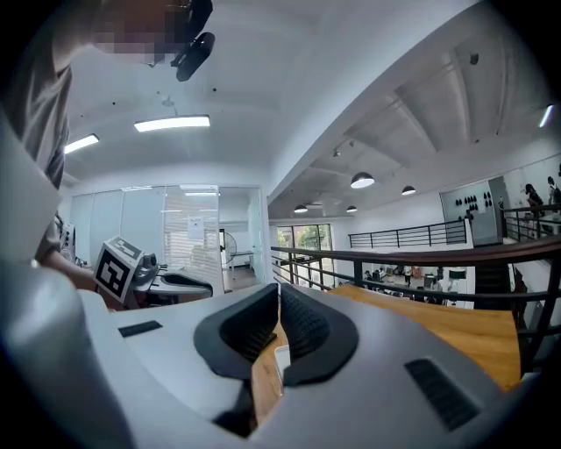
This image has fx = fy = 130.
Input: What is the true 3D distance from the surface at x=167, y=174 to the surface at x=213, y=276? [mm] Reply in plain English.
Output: From the surface at x=167, y=174 to the surface at x=213, y=276 it is 2356 millimetres.
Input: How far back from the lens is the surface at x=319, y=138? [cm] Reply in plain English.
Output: In this image, the depth of the surface at x=319, y=138 is roughly 124.9 centimetres.
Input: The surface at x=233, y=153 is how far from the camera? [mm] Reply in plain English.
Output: From where the picture was taken, the surface at x=233, y=153 is about 2802 millimetres away.
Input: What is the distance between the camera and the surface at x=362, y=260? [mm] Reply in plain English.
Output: From the viewpoint of this photo, the surface at x=362, y=260 is 916 millimetres away.
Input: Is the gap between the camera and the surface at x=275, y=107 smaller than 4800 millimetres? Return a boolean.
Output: true
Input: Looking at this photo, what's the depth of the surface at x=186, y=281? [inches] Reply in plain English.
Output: The range from the camera to the surface at x=186, y=281 is 8.4 inches.
